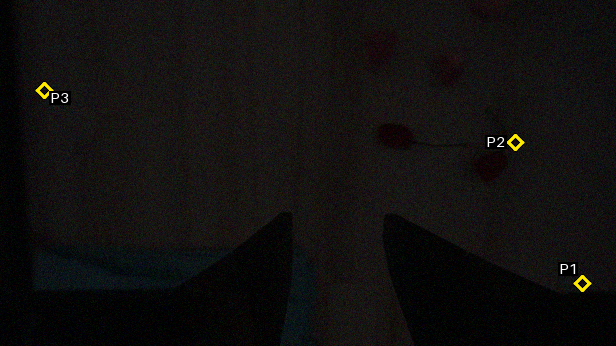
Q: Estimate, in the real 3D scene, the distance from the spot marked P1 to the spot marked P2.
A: Approx. 5.7 inches
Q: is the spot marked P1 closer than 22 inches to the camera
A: Yep
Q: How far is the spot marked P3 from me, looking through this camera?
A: Approx. 9.8 inches
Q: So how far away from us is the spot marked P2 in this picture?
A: Approx. 10.4 inches
